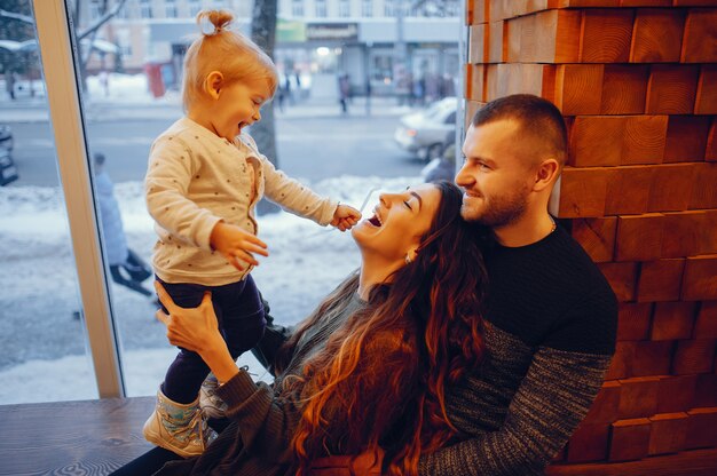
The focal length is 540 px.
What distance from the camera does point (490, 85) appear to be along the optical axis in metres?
1.56

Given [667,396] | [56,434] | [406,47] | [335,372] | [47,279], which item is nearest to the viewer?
[335,372]

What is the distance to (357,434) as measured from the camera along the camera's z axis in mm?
1264

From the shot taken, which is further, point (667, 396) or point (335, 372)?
point (667, 396)

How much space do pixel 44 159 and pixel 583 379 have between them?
1.94 meters

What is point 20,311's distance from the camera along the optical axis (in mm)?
2682

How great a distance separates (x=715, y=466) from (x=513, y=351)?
857 mm

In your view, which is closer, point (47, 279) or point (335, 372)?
point (335, 372)

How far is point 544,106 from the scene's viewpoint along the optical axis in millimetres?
1137

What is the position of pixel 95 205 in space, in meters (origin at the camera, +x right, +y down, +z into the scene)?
(-0.92, -0.11, 1.90)

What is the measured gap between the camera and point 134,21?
199 centimetres

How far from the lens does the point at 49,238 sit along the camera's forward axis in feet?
8.71

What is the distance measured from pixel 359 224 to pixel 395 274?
0.56ft

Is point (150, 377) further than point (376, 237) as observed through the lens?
Yes

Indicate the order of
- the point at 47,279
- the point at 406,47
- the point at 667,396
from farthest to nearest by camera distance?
the point at 47,279
the point at 406,47
the point at 667,396

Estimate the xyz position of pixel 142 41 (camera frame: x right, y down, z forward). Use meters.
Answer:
(-0.81, -0.73, 2.02)

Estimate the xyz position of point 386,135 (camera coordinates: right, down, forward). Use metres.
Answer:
(0.16, -0.60, 3.14)

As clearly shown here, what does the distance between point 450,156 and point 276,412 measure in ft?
4.85

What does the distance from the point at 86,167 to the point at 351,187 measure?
157 cm

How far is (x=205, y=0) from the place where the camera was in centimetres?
202

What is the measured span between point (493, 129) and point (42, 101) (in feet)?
5.10

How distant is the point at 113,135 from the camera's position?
232 centimetres

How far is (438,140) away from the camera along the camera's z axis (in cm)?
266
